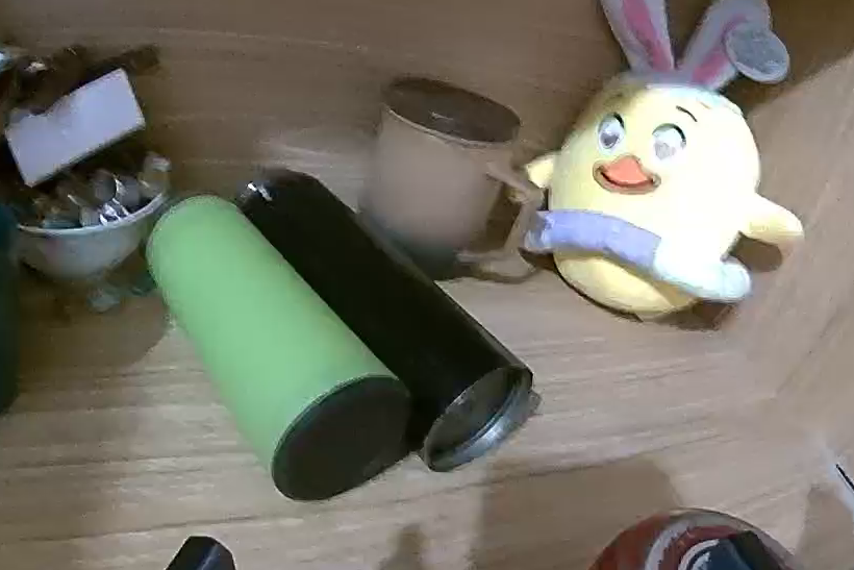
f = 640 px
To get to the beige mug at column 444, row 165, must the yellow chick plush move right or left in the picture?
Left.
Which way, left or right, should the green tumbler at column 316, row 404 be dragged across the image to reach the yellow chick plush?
Right.
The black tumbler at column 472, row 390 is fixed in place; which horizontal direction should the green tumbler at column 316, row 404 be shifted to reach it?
Right.
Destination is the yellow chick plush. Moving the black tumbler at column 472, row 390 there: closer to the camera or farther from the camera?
Farther.
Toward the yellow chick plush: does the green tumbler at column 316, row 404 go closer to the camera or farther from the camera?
Farther.
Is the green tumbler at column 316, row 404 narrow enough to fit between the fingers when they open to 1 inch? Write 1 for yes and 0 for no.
0
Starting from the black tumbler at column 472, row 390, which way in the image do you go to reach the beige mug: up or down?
Up.
